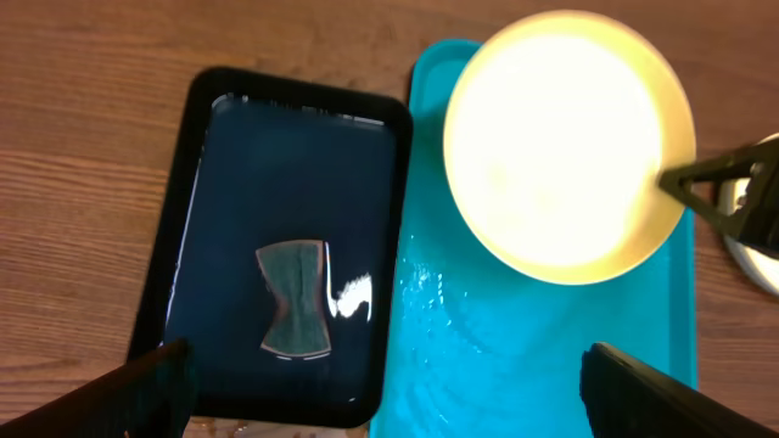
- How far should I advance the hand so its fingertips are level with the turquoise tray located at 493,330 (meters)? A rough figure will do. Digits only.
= 0.21
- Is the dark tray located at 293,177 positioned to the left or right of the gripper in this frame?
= left
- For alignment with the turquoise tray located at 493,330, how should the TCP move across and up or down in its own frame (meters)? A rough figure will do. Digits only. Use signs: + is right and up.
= (0.09, -0.18)
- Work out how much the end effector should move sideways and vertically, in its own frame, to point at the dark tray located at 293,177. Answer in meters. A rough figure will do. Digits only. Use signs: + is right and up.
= (-0.09, -0.05)
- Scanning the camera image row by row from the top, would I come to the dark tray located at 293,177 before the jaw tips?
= yes
